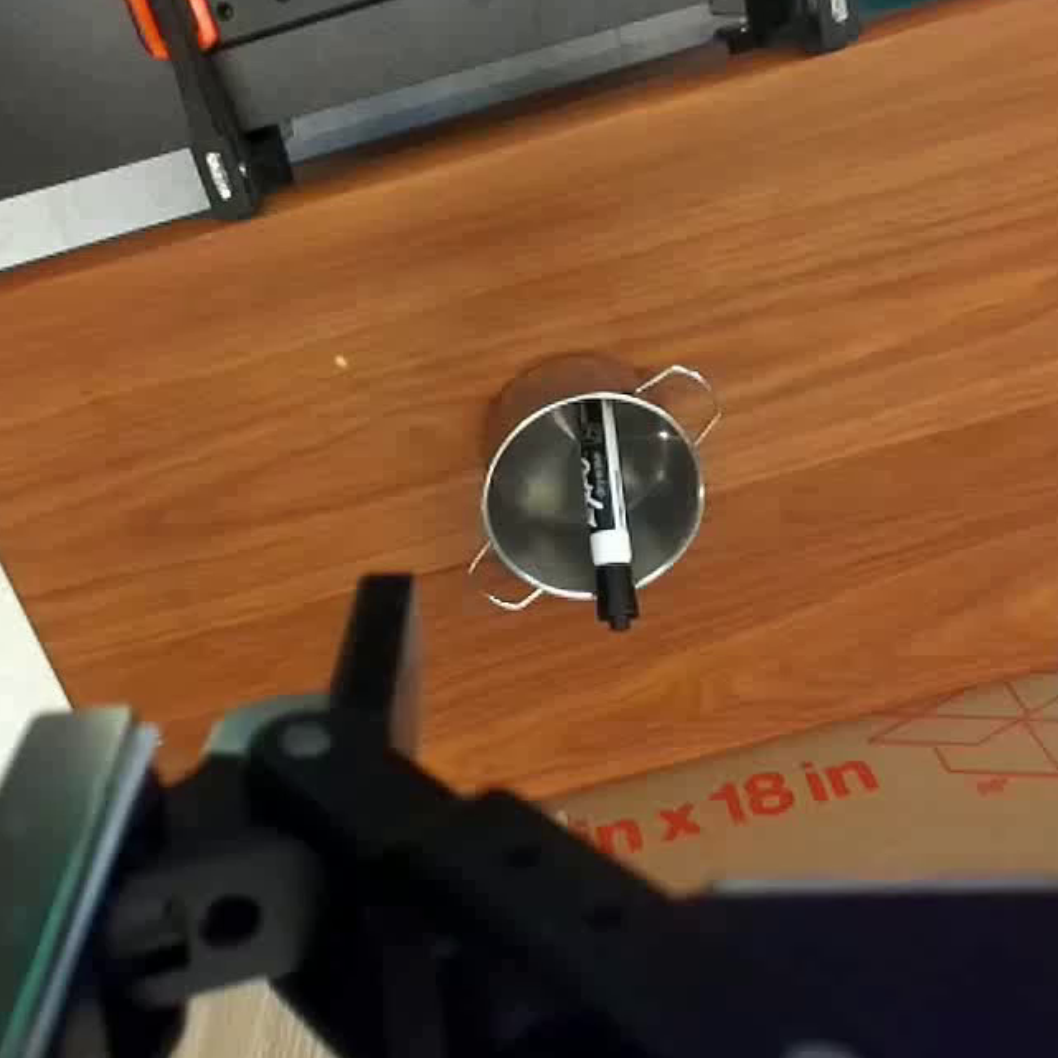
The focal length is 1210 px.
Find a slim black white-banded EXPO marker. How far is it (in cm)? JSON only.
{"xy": [596, 410], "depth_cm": 54.8}
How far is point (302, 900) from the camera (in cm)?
10.2
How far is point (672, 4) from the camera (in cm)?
52.2
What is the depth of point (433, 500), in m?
0.60
